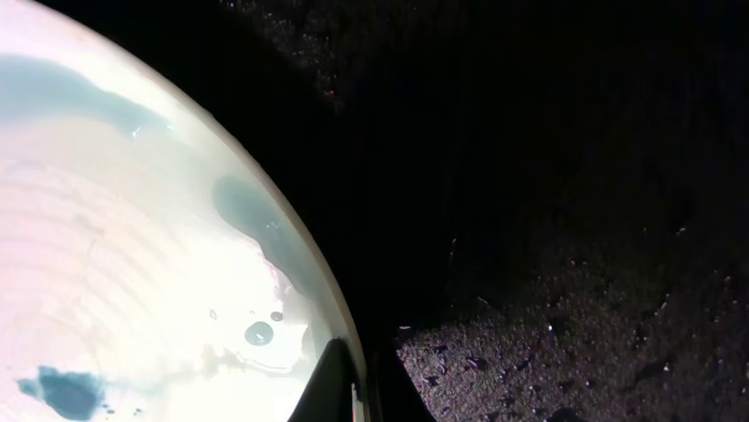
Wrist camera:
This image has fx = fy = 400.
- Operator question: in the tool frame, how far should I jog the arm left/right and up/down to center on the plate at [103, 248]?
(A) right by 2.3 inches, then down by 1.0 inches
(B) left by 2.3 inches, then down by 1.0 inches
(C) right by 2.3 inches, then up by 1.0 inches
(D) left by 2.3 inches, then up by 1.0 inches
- (D) left by 2.3 inches, then up by 1.0 inches
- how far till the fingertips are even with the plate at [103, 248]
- 0.5 inches
